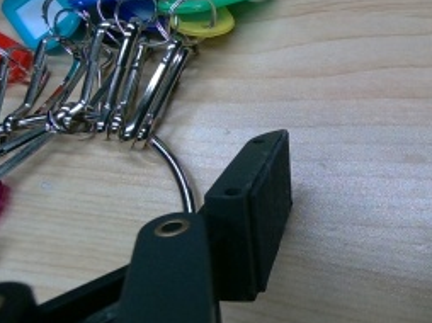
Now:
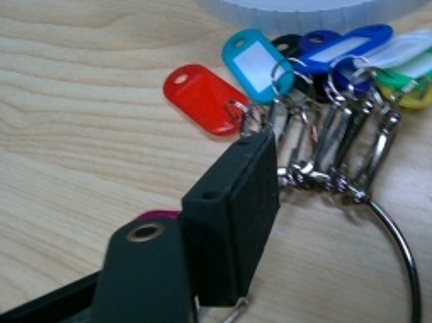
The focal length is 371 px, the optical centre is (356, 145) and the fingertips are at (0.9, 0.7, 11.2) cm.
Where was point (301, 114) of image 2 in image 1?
[85, 57]
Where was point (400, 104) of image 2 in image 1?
[183, 33]
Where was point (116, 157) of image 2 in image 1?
out of view
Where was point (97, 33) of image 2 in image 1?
out of view
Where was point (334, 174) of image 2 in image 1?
[108, 112]
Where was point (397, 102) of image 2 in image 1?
[182, 34]
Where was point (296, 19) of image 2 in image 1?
out of view
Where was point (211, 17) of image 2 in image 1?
out of view
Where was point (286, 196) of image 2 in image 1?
[60, 146]
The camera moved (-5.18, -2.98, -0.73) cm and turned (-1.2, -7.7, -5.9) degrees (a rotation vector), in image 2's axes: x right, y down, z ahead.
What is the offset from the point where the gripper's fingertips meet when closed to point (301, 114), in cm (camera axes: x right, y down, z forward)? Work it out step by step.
Match in image 1: (85, 57)
Lens distortion: small
With the camera's turn undone = (85, 57) rotated by (1.2, 7.7, 5.9) degrees = (163, 33)
Shift in x = 163 - 301 = -138 px
Pixels from centre = 163 - 356 = -193 px
Depth = (focal length × move right - pixels from centre × move ahead) / shift = (371 × (-5.18) - (-193) × (-0.73)) / (-138) = (-1921.78 - 140.89) / (-138) = -2062.67 / (-138) = 14.9 cm
Right of the camera = (x - centre x) × depth / focal length = (301 - 356) × 14.9 / 371 = -2.2 cm
Down from the camera = (y - centre y) × depth / focal length = (114 - 145) × 14.9 / 371 = -1.2 cm
Offset = (right, down, depth) - fingertips = (-2.2, -1.2, 14.9) - (0.9, 0.7, 11.2) = (-3.1, -1.9, 3.7) cm
Would closing now pinch that exact spot? no
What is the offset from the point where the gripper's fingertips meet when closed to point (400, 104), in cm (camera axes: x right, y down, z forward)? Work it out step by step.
Match in image 1: (183, 33)
Lens distortion: small
With the camera's turn undone = (183, 33) rotated by (1.2, 7.7, 5.9) degrees = (251, 16)
Shift in x = 251 - 400 = -149 px
Pixels from centre = 251 - 356 = -105 px
Depth = (focal length × move right - pixels from centre × move ahead) / shift = (371 × (-5.18) - (-105) × (-0.73)) / (-149) = (-1921.78 - 76.65) / (-149) = -1998.43 / (-149) = 13.4 cm
Right of the camera = (x - centre x) × depth / focal length = (400 - 356) × 13.4 / 371 = 1.6 cm
Down from the camera = (y - centre y) × depth / focal length = (104 - 145) × 13.4 / 371 = -1.5 cm
Offset = (right, down, depth) - fingertips = (1.6, -1.5, 13.4) - (0.9, 0.7, 11.2) = (0.7, -2.2, 2.2) cm
Would closing now pinch that exact spot? no
